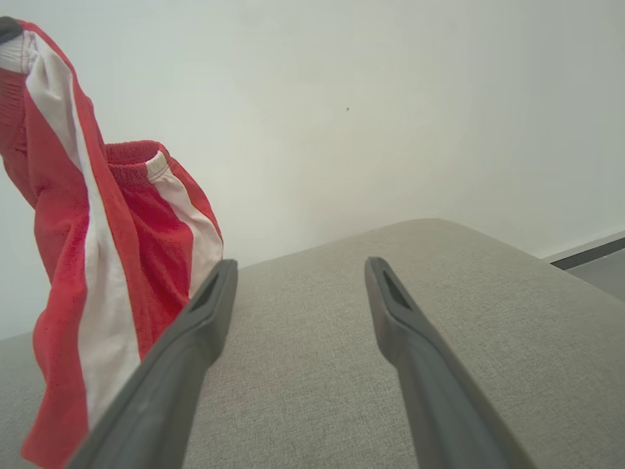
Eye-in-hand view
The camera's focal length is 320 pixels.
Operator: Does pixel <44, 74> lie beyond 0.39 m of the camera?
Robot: Nope.
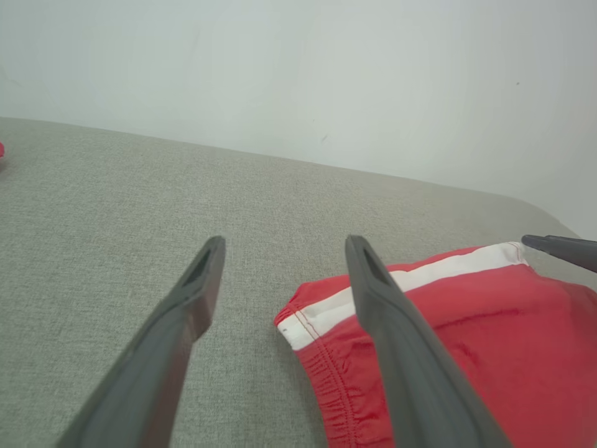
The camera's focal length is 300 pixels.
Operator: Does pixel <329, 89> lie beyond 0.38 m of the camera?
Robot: Yep.
